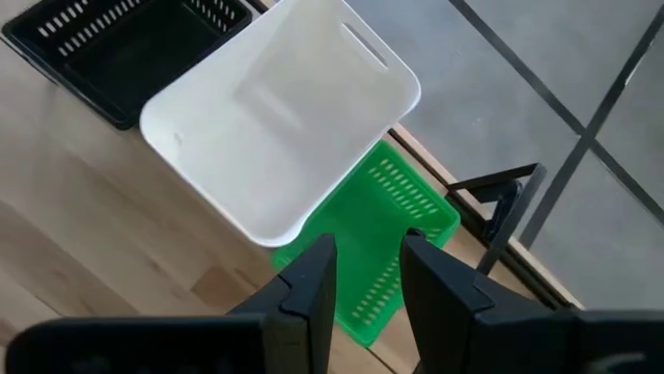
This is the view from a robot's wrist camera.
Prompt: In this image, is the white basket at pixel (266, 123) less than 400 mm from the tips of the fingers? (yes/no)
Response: yes

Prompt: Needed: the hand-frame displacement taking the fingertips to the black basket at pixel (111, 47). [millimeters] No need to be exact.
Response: 249 mm left; 71 mm up; 282 mm forward

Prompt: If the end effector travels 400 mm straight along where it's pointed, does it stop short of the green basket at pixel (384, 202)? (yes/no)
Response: no

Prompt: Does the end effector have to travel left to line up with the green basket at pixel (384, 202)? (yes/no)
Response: no

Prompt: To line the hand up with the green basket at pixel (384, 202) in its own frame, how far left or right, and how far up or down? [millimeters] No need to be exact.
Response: 39 mm right; 89 mm down

